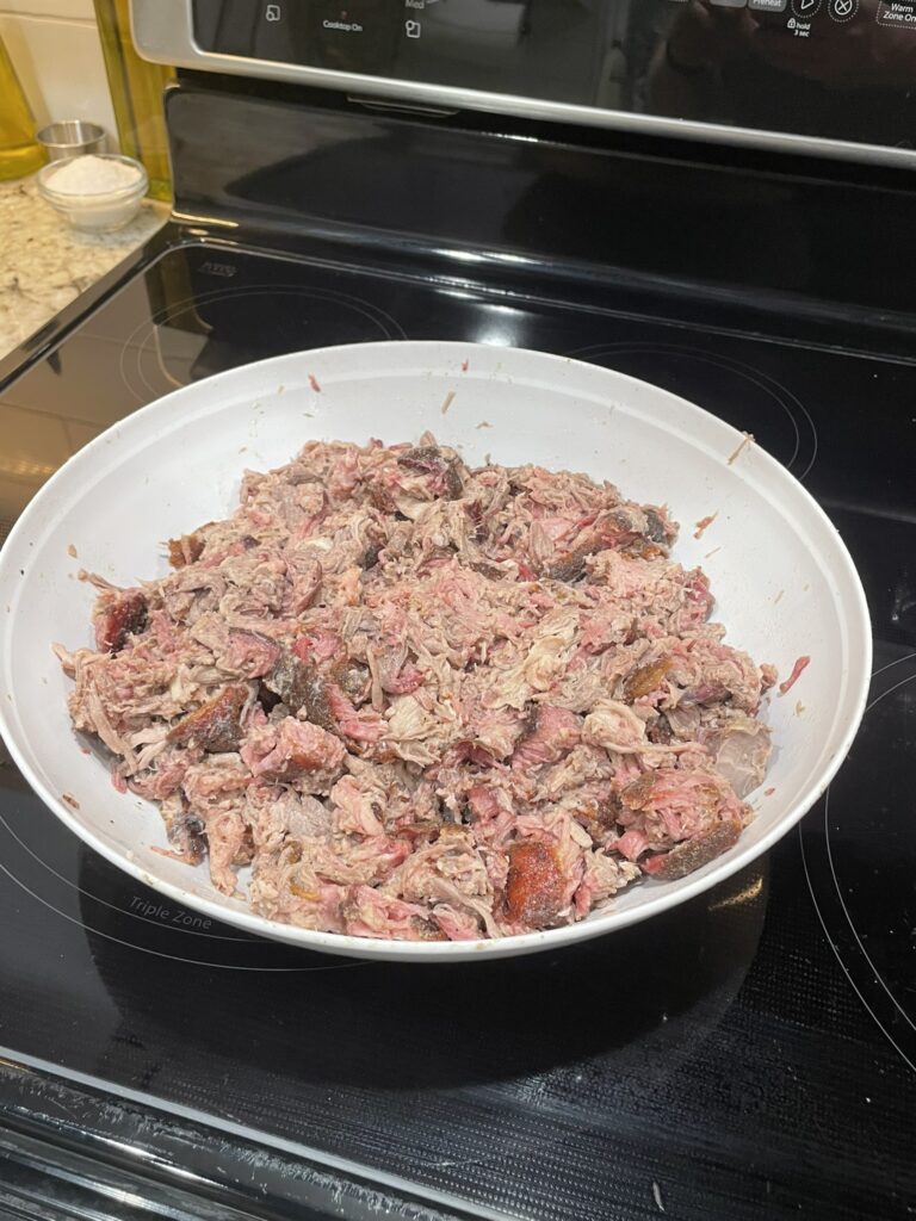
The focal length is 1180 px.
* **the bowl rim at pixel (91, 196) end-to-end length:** 8.3 centimeters
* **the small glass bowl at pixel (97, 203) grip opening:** 7.8 centimeters
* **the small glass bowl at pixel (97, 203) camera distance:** 88.8 centimeters
